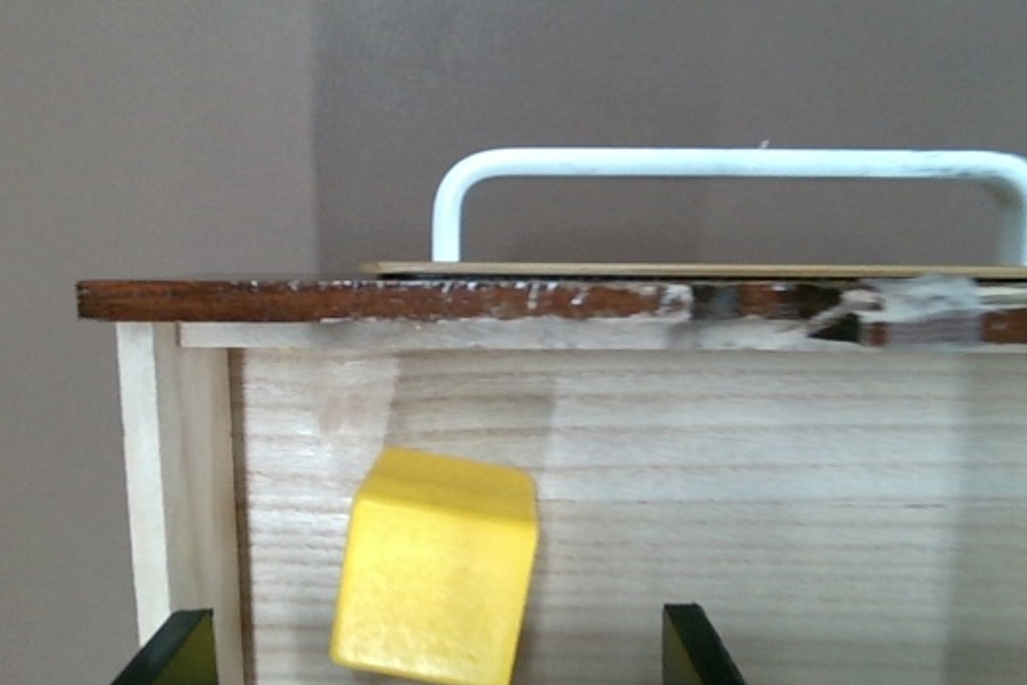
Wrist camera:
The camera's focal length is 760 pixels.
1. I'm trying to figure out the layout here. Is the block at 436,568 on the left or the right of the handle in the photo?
left
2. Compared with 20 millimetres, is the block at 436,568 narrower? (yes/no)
no
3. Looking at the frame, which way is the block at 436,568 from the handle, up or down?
down
